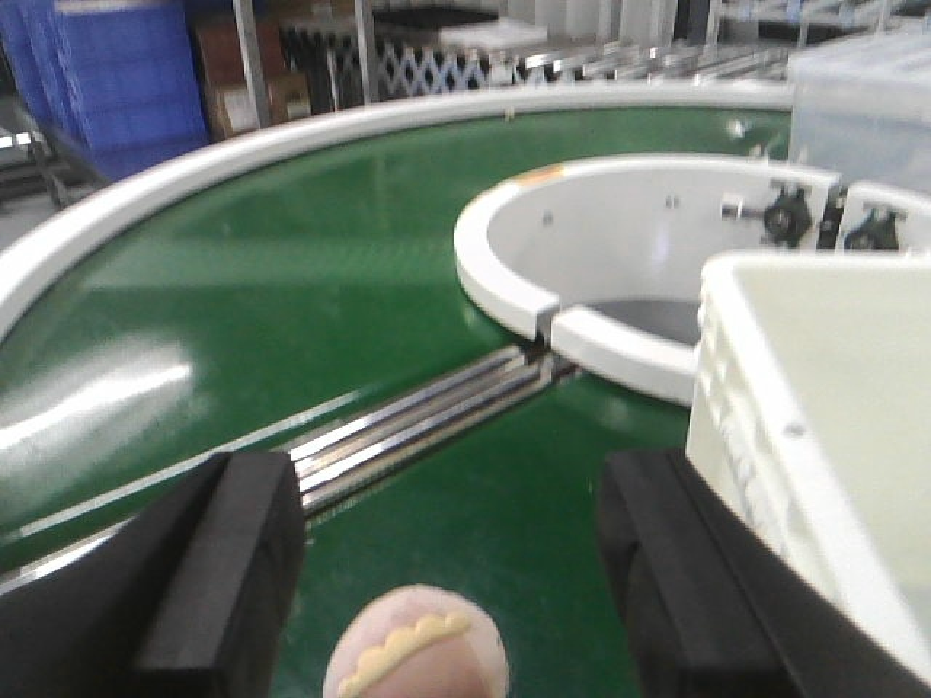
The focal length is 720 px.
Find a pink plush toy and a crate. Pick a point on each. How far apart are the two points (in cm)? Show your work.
Pink plush toy: pixel (422, 643), depth ~ 34.5 cm
Crate: pixel (845, 450), depth ~ 39.1 cm
Difference in the image plane ~ 24.3 cm
Depth difference = 39.1 - 34.5 = 4.6 cm
Total distance = sqrt(difference in the image plane**2 + depth difference**2) = sqrt(24.3**2 + 4.6**2) = 24.7 cm
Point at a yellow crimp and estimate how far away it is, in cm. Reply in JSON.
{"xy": [380, 660], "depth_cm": 33.9}
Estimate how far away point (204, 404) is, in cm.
65.4
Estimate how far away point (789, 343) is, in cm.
36.7
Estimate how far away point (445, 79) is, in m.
2.451
